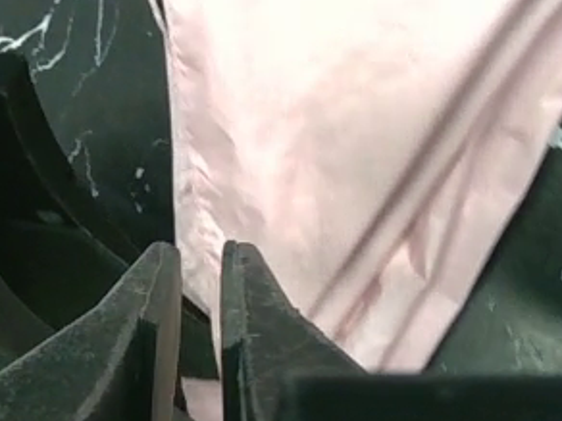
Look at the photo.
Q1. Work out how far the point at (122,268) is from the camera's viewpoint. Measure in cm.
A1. I'd estimate 24.3 cm.

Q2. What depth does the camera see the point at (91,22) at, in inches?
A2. Depth: 12.6 in.

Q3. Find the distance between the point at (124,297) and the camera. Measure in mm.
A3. I'd estimate 115 mm.

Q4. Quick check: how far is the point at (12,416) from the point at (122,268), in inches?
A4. It's about 6.8 in.

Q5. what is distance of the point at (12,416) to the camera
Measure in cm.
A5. Its depth is about 7.3 cm.

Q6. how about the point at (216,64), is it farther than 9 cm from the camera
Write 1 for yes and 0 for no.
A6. 1

